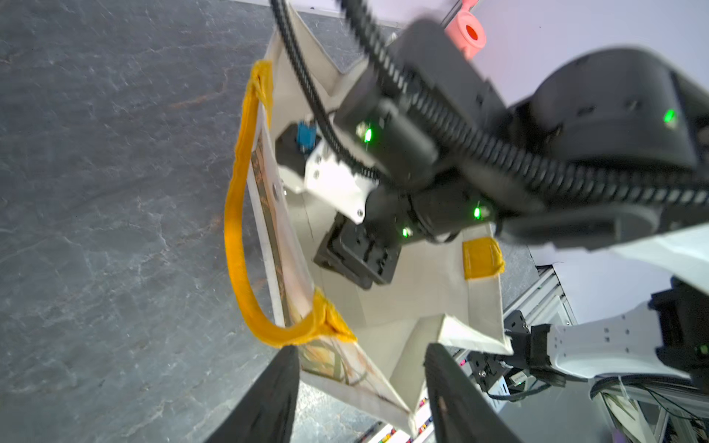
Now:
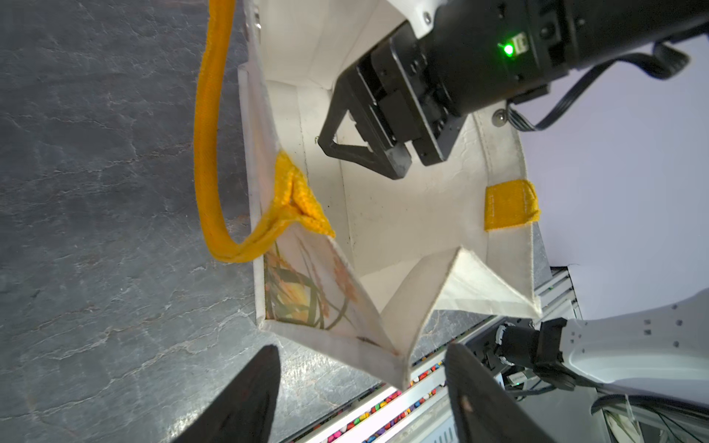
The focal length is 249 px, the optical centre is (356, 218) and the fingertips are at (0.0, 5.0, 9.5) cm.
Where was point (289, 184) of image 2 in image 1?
[323, 313]
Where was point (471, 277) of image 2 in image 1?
[456, 333]
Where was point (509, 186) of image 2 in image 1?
[479, 243]
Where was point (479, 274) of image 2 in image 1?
[462, 330]
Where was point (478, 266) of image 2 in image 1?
[460, 326]
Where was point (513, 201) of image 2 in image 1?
[483, 256]
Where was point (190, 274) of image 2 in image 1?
[223, 340]
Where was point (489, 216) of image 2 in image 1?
[467, 268]
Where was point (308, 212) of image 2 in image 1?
[338, 329]
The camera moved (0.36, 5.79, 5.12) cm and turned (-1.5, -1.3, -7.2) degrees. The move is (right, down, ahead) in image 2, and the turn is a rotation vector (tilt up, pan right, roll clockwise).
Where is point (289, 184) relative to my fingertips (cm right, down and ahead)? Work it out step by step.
Same point in image 1: (323, 313)
Lens distortion: small, but non-square pixels can throw off triangulation
Depth: about 9.4 cm
Right of the camera = (x - centre x) * depth / focal length = (289 - 356) * 9.4 / 249 = -2.5 cm
Down from the camera = (y - centre y) * depth / focal length = (184 - 218) * 9.4 / 249 = -1.3 cm
Offset = (right, down, depth) - fingertips = (-2.5, -1.3, 9.4) - (0.0, 5.0, 9.5) = (-2.5, -6.3, -0.1) cm
Between the fingers? no
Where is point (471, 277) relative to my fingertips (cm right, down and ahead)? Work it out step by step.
Same point in image 1: (456, 333)
Lens distortion: small, but non-square pixels can throw off triangulation
Depth: about 15.0 cm
Right of the camera: about 6.9 cm
Down from the camera: about 3.3 cm
Offset = (right, down, depth) - fingertips = (6.9, 3.3, 15.0) - (0.0, 5.0, 9.5) = (6.9, -1.7, 5.5) cm
Between the fingers? no
